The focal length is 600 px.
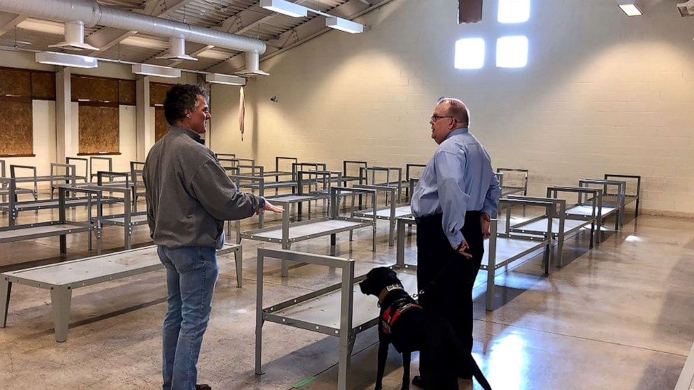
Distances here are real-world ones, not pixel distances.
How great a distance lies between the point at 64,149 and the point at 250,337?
34.1 ft

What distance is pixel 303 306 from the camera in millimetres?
3281

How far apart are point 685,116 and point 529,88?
264cm

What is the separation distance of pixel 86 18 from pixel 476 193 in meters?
8.11

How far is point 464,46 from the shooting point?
1191cm

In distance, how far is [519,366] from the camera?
3305mm

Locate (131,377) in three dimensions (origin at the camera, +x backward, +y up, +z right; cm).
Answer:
(-302, -91, -108)

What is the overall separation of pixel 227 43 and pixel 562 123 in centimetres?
662

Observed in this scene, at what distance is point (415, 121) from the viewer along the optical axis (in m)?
12.5

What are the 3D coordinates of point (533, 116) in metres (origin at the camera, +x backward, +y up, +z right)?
(-11.23, 1.47, 3.47)

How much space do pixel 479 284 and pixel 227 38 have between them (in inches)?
338

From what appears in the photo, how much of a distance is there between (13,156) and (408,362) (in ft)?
37.5

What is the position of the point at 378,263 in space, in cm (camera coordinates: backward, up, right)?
(-586, -66, 30)

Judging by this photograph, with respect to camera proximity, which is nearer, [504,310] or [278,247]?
[504,310]

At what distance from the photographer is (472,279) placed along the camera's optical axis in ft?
9.80

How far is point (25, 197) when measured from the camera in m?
11.4

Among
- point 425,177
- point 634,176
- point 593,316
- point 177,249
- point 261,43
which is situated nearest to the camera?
point 177,249

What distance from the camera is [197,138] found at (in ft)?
8.38

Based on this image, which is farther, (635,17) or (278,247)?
(635,17)

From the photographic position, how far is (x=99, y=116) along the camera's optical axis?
44.3 feet

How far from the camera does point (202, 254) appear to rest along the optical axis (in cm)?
250

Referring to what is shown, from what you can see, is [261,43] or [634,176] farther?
[261,43]

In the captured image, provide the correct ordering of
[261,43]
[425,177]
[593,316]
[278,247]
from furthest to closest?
[261,43]
[278,247]
[593,316]
[425,177]
